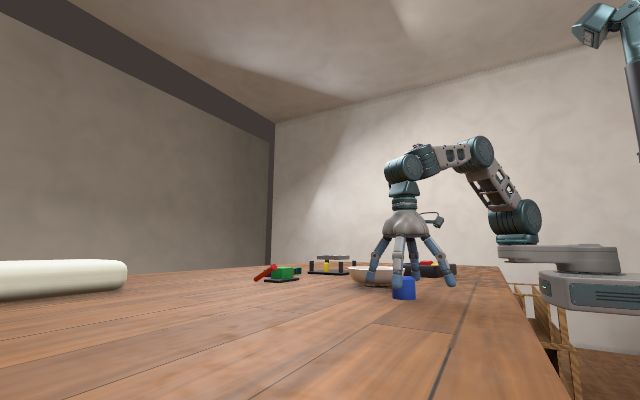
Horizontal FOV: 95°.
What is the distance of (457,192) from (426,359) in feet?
11.789

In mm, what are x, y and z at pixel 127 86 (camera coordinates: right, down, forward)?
(-2449, -1444, 3744)

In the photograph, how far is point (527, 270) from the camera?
10.161ft

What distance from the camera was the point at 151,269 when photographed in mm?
3834

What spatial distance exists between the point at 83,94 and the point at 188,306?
12.809 feet

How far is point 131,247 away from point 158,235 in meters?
0.367

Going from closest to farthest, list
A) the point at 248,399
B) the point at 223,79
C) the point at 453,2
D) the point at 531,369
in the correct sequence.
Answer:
1. the point at 248,399
2. the point at 531,369
3. the point at 453,2
4. the point at 223,79

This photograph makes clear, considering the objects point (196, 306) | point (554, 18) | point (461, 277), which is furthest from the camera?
point (554, 18)

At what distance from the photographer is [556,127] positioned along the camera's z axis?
3.155 m

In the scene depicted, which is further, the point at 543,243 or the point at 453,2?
the point at 543,243

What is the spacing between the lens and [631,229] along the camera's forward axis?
9.038ft

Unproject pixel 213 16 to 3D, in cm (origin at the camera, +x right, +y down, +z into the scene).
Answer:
(-100.9, -173.8, 278.8)

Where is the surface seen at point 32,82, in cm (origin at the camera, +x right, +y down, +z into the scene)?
(-287.5, -117.5, 294.3)

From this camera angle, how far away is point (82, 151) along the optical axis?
10.723 feet

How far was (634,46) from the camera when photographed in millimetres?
734

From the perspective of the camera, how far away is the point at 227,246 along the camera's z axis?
16.327 feet

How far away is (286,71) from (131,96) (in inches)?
79.78

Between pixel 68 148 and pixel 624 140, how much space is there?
18.625 ft

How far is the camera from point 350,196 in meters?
4.238

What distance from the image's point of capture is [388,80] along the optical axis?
12.540ft

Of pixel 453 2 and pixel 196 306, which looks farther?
pixel 453 2

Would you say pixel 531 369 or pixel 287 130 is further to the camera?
pixel 287 130

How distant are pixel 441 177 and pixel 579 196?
4.360 feet
